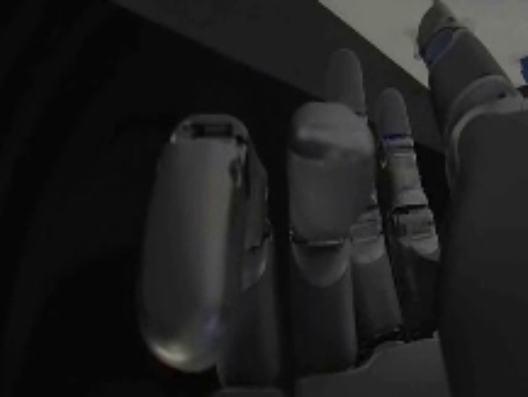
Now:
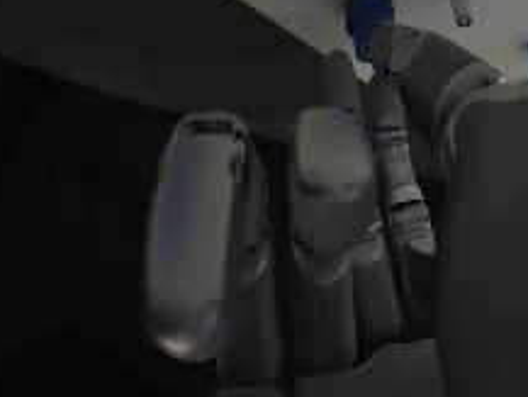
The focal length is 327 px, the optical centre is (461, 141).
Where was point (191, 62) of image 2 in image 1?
[304, 49]
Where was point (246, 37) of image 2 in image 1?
[342, 40]
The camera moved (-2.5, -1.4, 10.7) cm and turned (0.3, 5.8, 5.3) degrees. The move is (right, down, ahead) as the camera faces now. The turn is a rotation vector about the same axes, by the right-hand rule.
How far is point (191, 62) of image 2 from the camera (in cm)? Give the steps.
Match in image 1: (304, 49)
Lens distortion: too large to triangulate
Estimated depth: about 12.7 cm
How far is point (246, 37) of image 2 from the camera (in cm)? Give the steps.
Match in image 1: (342, 40)
Lens distortion: too large to triangulate
Estimated depth: about 12.9 cm
